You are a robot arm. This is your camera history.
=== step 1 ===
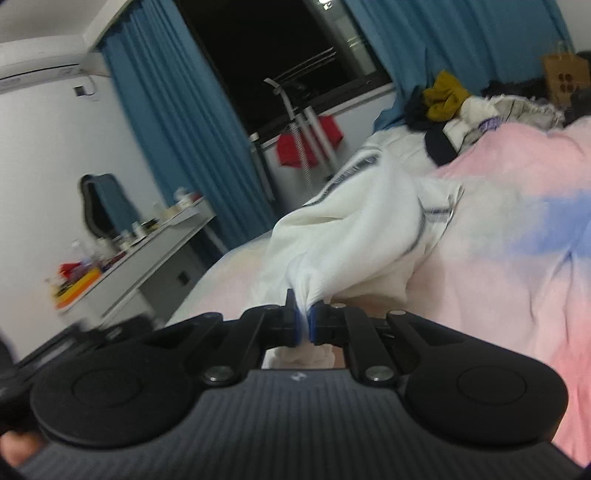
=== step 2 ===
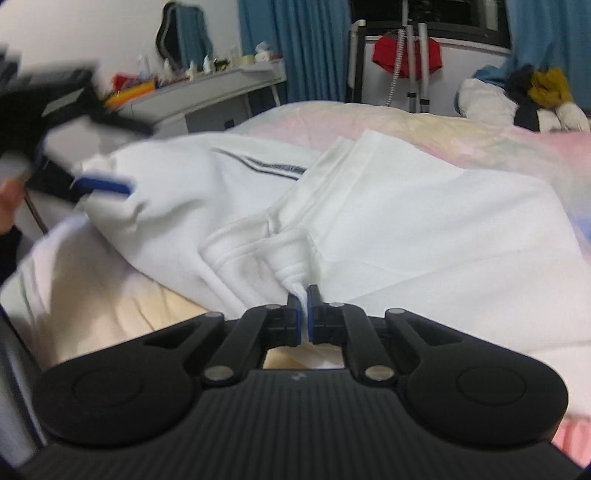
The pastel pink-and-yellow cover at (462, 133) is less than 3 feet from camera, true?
yes

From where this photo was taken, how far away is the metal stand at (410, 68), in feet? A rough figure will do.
about 4 feet

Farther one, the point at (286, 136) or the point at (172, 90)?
the point at (172, 90)

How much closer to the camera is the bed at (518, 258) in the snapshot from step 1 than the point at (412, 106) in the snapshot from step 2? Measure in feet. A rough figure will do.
4 feet

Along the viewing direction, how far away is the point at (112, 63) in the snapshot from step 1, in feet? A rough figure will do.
about 6 feet

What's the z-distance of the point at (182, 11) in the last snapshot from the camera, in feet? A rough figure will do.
about 4 feet

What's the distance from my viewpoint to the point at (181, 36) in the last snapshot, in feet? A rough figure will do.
about 5 feet

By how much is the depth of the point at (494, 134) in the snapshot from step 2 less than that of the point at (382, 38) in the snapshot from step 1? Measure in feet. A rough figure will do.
2 feet

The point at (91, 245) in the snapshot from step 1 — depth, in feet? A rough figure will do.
about 5 feet

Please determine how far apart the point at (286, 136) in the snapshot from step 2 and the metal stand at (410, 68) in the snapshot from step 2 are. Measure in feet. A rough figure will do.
about 4 feet

